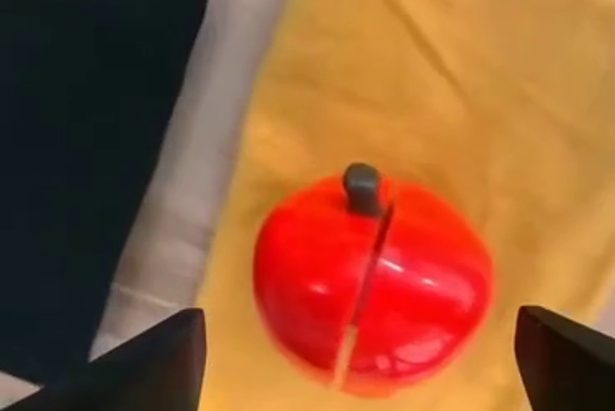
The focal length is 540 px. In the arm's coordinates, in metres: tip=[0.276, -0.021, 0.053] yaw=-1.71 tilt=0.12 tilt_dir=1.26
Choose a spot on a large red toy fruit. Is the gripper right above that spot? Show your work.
Large red toy fruit: at (374, 275)
Where the gripper would land: (369, 305)
Gap right in the image ≈ 0.001 m
Gap up in the image ≈ 0.006 m
Image right, in the arm's axes = (cos(yaw), sin(yaw)) = (cos(-1.71), sin(-1.71)) = (-0.139, -0.990)
Image up, in the arm's axes = (-sin(yaw), cos(yaw)) = (0.990, -0.139)
Move = gap right × image right + gap up × image up = 0.001 × (-0.139, -0.990) + 0.006 × (0.990, -0.139) = (0.006, -0.002) m
Target = tip + move = (0.276, -0.021) + (0.006, -0.002) = (0.282, -0.023) m
Distance to move = √(0.006² + (-0.002)²) = 0.006 m
Lined up (within 0.02 m)? 0.006 < 0.02, so yes
